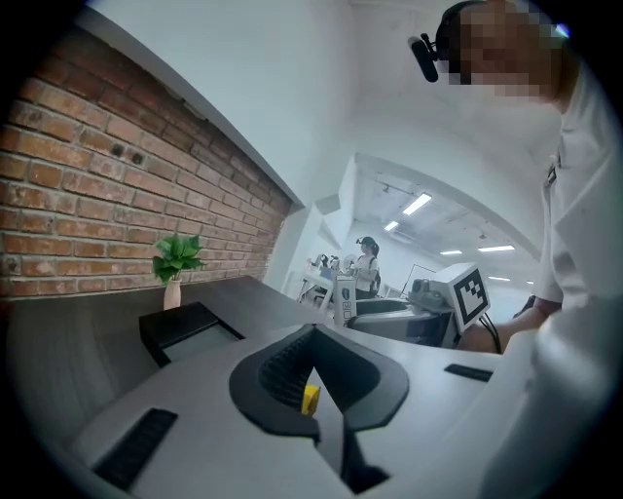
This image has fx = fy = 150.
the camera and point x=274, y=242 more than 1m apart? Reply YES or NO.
YES
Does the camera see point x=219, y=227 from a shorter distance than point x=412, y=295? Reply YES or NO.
NO
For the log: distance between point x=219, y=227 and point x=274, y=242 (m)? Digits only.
0.606
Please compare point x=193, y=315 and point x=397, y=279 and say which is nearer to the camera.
point x=193, y=315
